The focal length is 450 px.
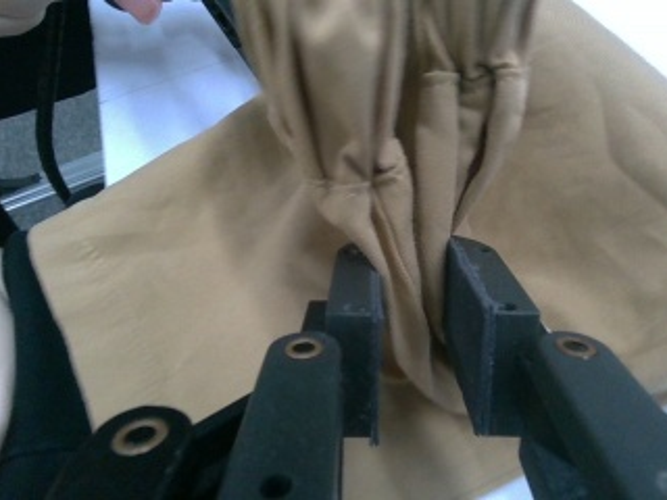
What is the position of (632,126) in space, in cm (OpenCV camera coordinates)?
(10.8, -4.5, 15.3)

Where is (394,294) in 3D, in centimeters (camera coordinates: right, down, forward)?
(1.3, 0.9, 9.5)

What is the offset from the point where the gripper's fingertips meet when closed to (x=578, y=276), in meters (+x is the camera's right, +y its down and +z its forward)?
(0.056, 0.001, 0.019)

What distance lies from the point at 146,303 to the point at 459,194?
11.3cm

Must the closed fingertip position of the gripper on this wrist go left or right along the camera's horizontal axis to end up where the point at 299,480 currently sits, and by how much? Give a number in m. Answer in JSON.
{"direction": "left", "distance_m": 0.021}

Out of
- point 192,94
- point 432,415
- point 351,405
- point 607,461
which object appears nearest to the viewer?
point 607,461

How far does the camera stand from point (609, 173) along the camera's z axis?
0.146 metres

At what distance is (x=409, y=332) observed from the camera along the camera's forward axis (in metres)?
0.096

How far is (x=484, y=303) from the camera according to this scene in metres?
0.072

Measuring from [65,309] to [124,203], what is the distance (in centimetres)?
4.5

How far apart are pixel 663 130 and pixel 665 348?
8.7 centimetres

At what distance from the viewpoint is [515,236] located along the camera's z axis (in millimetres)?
143

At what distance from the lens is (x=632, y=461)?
0.044 metres

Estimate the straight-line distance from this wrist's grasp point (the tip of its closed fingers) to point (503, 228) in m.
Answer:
0.052

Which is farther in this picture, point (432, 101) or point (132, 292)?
point (132, 292)

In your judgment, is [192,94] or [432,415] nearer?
[432,415]

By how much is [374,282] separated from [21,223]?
1.259m

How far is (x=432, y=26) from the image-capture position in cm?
8.2

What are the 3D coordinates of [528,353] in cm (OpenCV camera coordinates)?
(3.1, 1.6, 6.8)

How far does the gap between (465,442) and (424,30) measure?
95 mm

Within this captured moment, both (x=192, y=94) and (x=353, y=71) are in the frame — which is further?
(x=192, y=94)

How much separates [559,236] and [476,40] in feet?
0.264

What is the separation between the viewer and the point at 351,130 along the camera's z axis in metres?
0.088

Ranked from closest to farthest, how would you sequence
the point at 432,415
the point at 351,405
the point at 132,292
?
the point at 351,405 → the point at 432,415 → the point at 132,292

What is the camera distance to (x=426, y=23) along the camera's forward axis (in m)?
0.082

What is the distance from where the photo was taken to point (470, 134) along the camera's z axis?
0.089m

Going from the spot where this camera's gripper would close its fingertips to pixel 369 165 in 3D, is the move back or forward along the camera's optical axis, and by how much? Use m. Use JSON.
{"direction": "back", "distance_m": 0.022}
